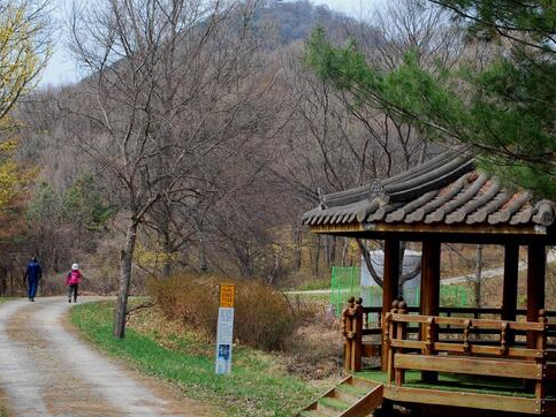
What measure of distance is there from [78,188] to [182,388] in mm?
34741

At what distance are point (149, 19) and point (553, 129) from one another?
1600 cm

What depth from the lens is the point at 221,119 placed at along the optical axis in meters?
24.3

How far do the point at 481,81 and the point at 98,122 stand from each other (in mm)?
14959

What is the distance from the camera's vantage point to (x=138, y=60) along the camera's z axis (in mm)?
22796

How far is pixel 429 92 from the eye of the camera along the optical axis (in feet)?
29.4

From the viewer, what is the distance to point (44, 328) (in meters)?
23.3

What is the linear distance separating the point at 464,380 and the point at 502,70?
15.6ft

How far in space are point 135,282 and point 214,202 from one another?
13.3m

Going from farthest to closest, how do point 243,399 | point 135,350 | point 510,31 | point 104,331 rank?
point 104,331, point 135,350, point 243,399, point 510,31

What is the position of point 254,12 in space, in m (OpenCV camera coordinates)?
(-0.65, -5.57, 25.49)

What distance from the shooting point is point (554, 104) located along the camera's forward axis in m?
8.50

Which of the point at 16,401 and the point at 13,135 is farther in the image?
the point at 13,135

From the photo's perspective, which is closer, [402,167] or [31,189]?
[402,167]

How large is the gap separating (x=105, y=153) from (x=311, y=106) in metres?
5.92

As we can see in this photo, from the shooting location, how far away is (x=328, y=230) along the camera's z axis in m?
12.6

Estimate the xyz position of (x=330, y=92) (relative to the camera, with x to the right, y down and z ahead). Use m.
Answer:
(1.47, -3.22, 24.95)

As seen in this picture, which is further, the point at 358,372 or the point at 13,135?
the point at 13,135

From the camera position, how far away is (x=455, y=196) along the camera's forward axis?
1132 cm

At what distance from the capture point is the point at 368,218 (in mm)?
10992

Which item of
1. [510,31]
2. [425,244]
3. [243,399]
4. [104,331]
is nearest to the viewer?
[510,31]

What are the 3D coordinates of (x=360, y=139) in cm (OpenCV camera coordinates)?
(237, -196, 2560)

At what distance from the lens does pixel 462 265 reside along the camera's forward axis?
4565cm
